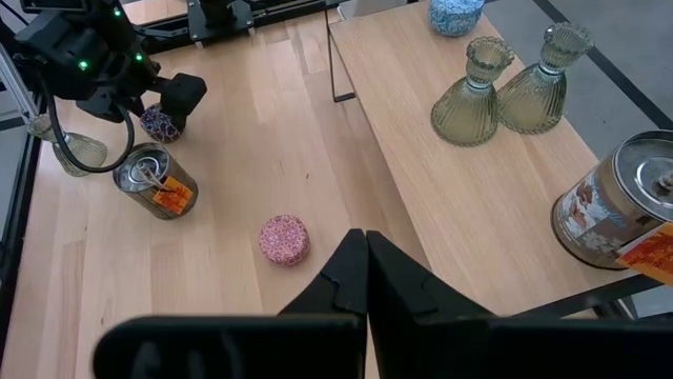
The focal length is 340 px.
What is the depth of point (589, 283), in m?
0.275
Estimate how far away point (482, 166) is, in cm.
33.4
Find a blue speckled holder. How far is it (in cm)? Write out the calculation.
Position in the image: (447, 21)
Edge pixels: (429, 18), (478, 18)
Size in pixels = 478 - 429 = 49 px
Actual size ~ 5.7 cm
Depth = focal length * actual size / size in pixels = 340 * 5.7 / 49 = 39.6 cm
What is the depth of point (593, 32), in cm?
176.1
